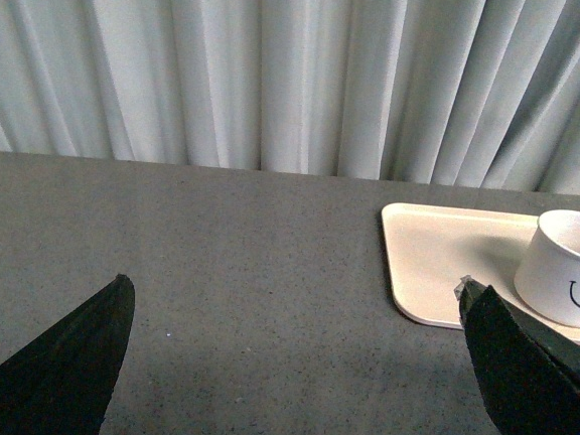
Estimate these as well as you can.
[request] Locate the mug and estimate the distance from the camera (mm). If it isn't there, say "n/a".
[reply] x=557, y=266, 384 mm
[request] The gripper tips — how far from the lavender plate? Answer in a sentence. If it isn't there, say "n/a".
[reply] n/a
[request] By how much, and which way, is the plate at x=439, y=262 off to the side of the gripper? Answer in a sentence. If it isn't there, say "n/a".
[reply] I need to move sideways to line up with the plate at x=439, y=262, and the move is 217 mm to the right.
